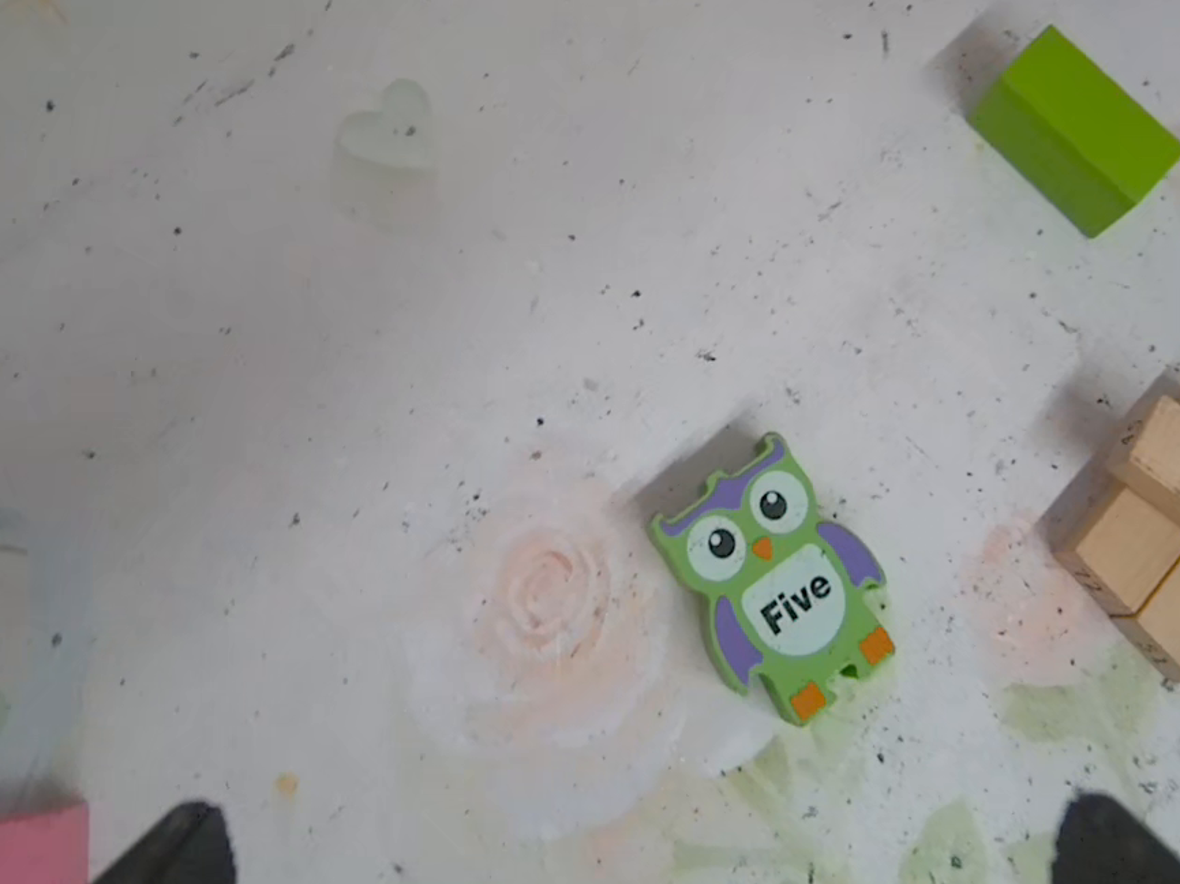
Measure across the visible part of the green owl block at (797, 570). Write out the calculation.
True size ≈ 5.2 cm
Endpoints: (706, 639), (849, 531)
Size in the image = √((849 − 706)² + (639 − 531)²) = 179 px
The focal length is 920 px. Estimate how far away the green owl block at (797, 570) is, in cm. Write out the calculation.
Distance = focal length × true size / size in the image = 920 × 5.2 / 179 = 26.7 cm
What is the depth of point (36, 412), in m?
0.286
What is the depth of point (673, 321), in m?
0.309
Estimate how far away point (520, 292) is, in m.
0.308
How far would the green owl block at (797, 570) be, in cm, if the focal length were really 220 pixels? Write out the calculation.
Distance = focal length × true size / size in the image = 220 × 5.2 / 179 = 6.4 cm
